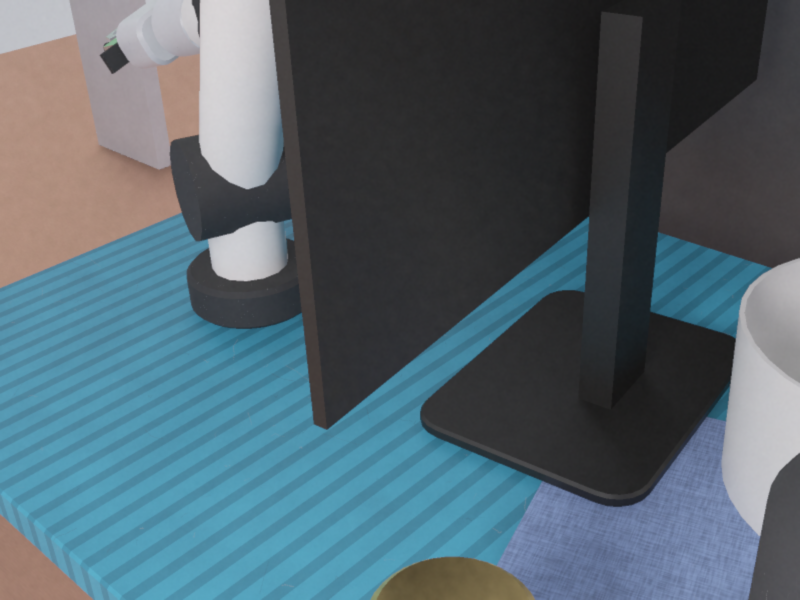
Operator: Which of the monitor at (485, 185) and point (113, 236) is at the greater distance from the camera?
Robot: point (113, 236)
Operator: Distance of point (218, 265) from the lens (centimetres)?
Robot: 82.7 cm
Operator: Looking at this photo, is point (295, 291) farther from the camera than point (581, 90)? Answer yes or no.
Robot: yes
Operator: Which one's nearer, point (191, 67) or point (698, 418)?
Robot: point (698, 418)
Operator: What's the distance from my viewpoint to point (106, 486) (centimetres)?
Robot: 66.2 cm
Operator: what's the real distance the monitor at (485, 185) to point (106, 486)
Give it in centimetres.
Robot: 33.2 cm
